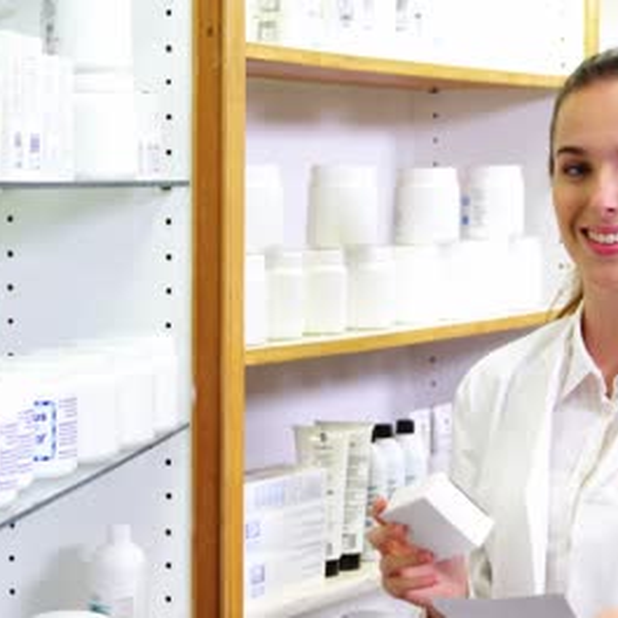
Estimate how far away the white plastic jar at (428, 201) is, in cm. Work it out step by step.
Opposite edges: (429, 166), (429, 244)
Real size: about 15.7 cm
Size in the image = 244 - 166 = 78 px
Focal length: about 1400 px
Distance from the camera = focal length * real size / size in the image = 1400 * 15.7 / 78 = 281.8 cm
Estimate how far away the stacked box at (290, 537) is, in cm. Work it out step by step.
Opposite edges: (275, 466), (275, 599)
Real size: about 23.7 cm
Size in the image = 599 - 466 = 133 px
Distance from the camera = focal length * real size / size in the image = 1400 * 23.7 / 133 = 249.5 cm
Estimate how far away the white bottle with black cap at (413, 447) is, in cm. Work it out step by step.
Opposite edges: (405, 418), (418, 481)
Real size: about 13.2 cm
Size in the image = sqrt((418 - 405)^2 + (481 - 418)^2) = 64 px
Distance from the camera = focal length * real size / size in the image = 1400 * 13.2 / 64 = 288.8 cm
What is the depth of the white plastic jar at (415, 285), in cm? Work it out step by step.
Opposite edges: (417, 245), (420, 324)
Real size: about 15.3 cm
Size in the image = sqrt((420 - 417)^2 + (324 - 245)^2) = 79 px
Distance from the camera = focal length * real size / size in the image = 1400 * 15.3 / 79 = 271.1 cm
